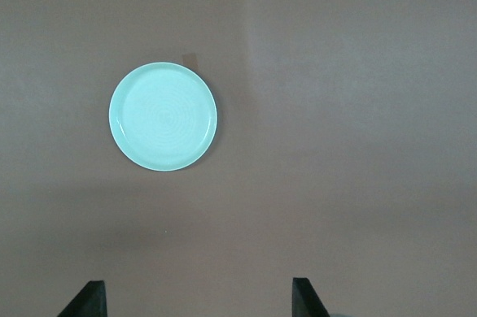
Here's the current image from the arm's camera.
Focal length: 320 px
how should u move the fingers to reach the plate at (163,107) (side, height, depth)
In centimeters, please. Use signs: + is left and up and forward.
+9.1, +13.0, +39.9
